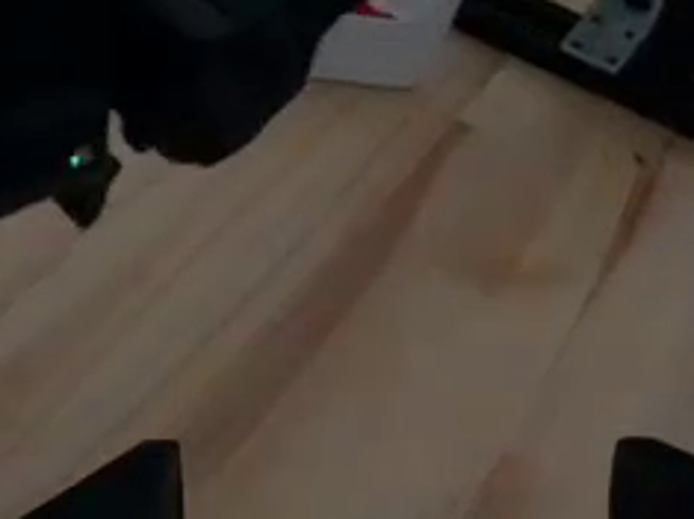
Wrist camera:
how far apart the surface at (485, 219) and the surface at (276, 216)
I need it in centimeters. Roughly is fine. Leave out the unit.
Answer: 14
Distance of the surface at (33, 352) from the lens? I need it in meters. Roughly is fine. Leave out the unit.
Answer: 0.47
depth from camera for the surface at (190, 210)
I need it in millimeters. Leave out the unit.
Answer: 566
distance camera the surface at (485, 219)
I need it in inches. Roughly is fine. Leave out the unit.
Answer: 25
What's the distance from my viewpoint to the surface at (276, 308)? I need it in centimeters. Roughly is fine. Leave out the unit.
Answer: 52
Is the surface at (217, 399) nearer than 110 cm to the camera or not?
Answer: yes
